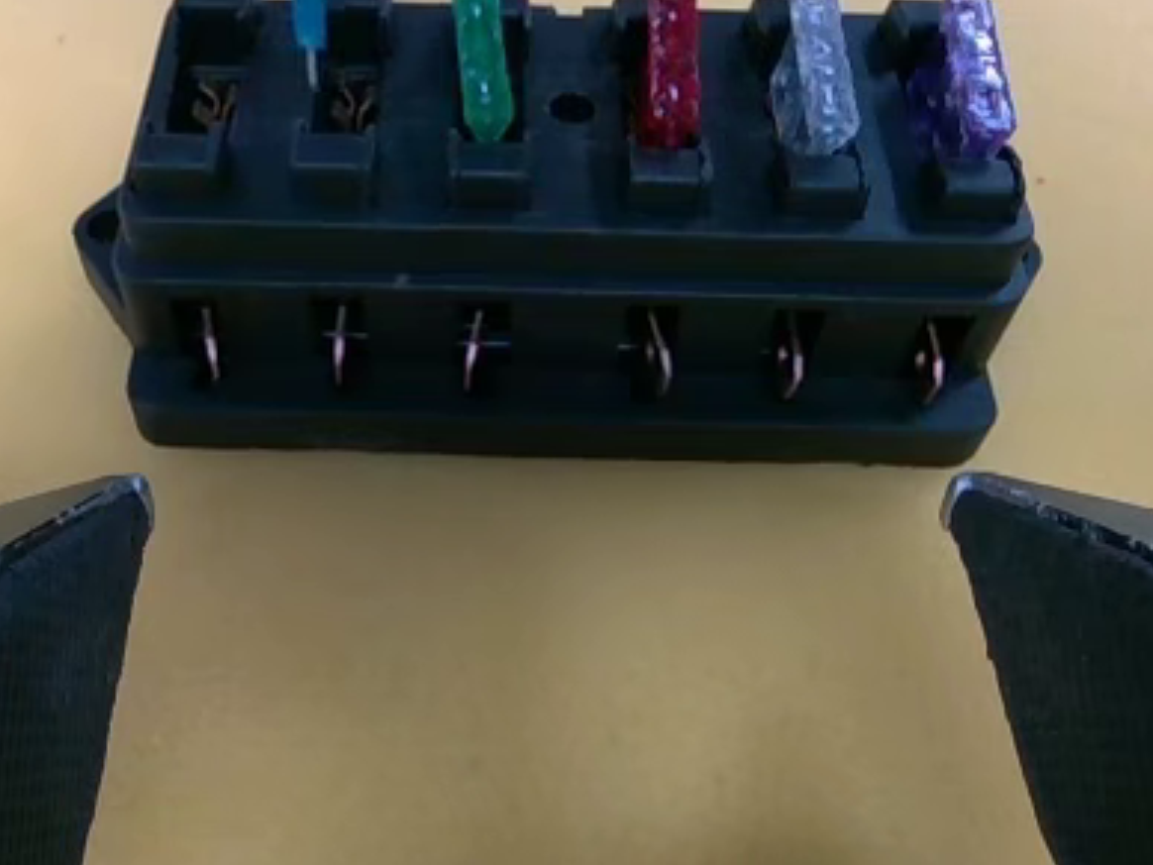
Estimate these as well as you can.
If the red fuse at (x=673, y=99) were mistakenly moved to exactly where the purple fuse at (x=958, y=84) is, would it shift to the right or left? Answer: Right.
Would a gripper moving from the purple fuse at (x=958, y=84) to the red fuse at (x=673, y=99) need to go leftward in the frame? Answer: Yes.
